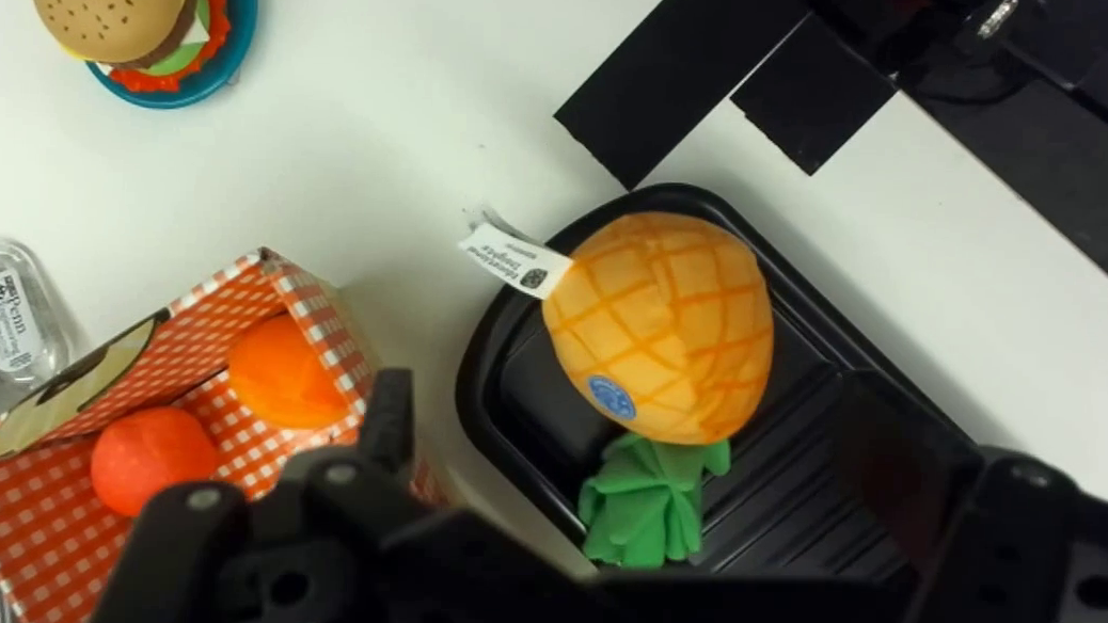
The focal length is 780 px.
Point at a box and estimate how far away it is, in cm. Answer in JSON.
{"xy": [46, 534], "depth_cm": 34.8}
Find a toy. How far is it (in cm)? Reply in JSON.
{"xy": [659, 302], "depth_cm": 26.9}
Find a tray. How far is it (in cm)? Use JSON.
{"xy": [814, 513], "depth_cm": 36.0}
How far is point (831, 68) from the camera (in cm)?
33.7
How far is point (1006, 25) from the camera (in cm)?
33.1
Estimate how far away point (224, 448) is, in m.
0.401
